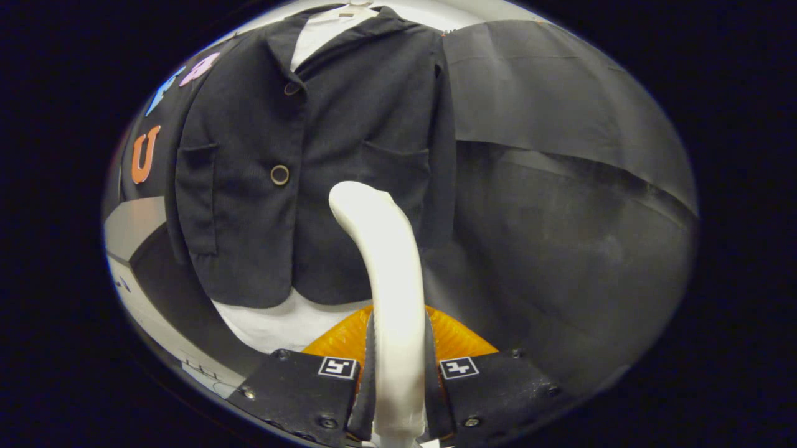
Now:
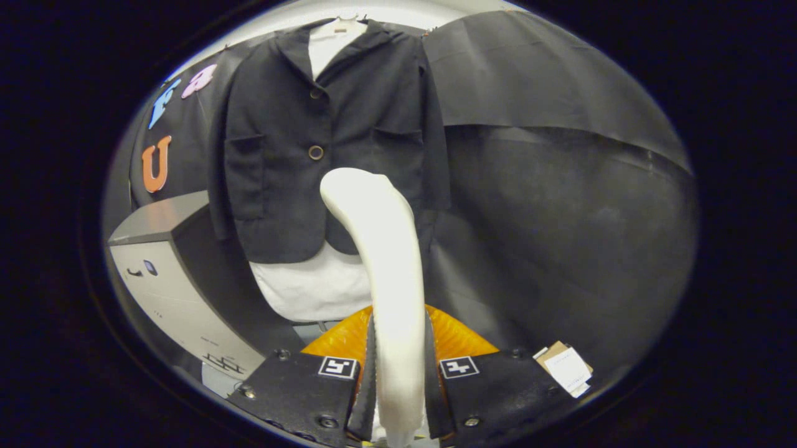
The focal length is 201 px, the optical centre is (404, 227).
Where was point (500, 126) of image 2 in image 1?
[517, 148]
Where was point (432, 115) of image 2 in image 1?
[443, 126]
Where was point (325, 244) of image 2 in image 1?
[292, 291]
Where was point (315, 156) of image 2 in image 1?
[278, 180]
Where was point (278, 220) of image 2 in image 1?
[235, 260]
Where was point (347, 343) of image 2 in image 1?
on the gripper
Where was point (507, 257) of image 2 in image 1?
[501, 293]
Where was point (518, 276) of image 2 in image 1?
[511, 314]
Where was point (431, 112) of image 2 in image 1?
[442, 122]
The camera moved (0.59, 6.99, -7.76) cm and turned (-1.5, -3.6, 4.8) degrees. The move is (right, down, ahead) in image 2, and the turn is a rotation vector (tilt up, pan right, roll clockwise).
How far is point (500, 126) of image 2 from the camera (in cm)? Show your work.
In image 1: (517, 148)
Lens distortion: too large to triangulate
Depth ≈ 43.5 cm
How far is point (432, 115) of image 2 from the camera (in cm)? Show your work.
In image 1: (443, 126)
Lens distortion: too large to triangulate
Depth ≈ 34.0 cm
